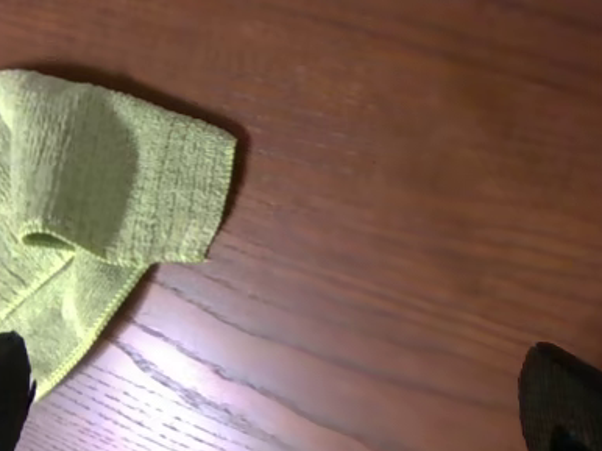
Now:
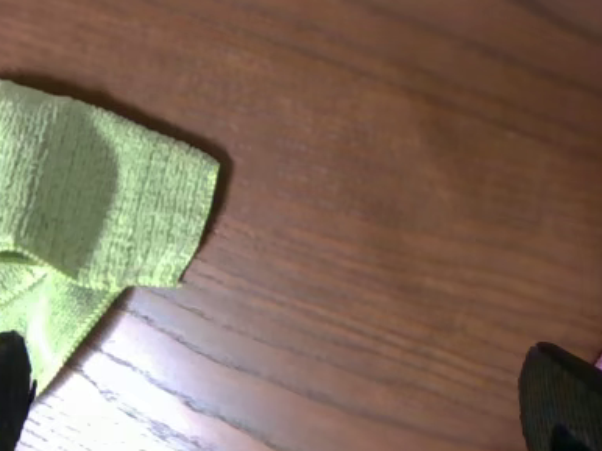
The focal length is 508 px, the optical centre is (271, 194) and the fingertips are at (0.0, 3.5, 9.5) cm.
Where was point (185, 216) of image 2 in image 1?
[205, 192]
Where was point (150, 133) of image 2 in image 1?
[167, 113]
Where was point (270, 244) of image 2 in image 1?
[291, 213]
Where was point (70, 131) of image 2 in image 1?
[92, 117]
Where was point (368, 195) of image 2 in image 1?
[388, 159]
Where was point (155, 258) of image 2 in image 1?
[179, 234]
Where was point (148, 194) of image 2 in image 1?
[168, 172]
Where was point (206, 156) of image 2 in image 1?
[223, 132]
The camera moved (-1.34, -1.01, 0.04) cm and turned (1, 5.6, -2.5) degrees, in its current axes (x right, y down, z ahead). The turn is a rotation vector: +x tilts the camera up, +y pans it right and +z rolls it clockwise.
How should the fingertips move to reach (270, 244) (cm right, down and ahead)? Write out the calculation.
Match in image 1: (291, 213)
Lens distortion: small
Without the rotation = (291, 213) rotated by (-1, -5.6, 2.5) degrees = (240, 222)
Shift in x = 240 − 270 = -30 px
Pixels from centre = 240 − 271 = -31 px
Depth = (focal length × move right − pixels from centre × move ahead) ÷ shift = (508 × (-1.34) − (-31) × 0.04) ÷ (-30) = (-680.72 − (-1.24)) ÷ (-30) = -679.48 ÷ (-30) = 22.6 cm
Right of the camera = (x − centre x) × depth ÷ focal length = (270 − 271) × 22.6 ÷ 508 = 0.0 cm
Down from the camera = (y − centre y) × depth ÷ focal length = (244 − 194) × 22.6 ÷ 508 = 2.2 cm
From the fingertips = (right, down, depth) − fingertips = (0.0, 2.2, 22.6) − (0.0, 3.5, 9.5) = (0.0, -1.3, 13.1) cm
Is that point where the fingertips would close? no
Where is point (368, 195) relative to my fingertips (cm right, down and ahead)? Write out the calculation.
Match in image 1: (388, 159)
Lens distortion: small
Without the rotation = (388, 159) rotated by (-1, -5.6, 2.5) degrees = (338, 172)
Shift in x = 338 − 368 = -30 px
Pixels from centre = 338 − 271 = 67 px
Depth = (focal length × move right − pixels from centre × move ahead) ÷ shift = (508 × (-1.34) − 67 × 0.04) ÷ (-30) = (-680.72 − 2.68) ÷ (-30) = -683.4 ÷ (-30) = 22.8 cm
Right of the camera = (x − centre x) × depth ÷ focal length = (368 − 271) × 22.8 ÷ 508 = 4.4 cm
Down from the camera = (y − centre y) × depth ÷ focal length = (195 − 194) × 22.8 ÷ 508 = 0.0 cm
From the fingertips = (right, down, depth) − fingertips = (4.4, 0.0, 22.8) − (0.0, 3.5, 9.5) = (4.4, -3.5, 13.3) cm
Is that point where the fingertips would close? no
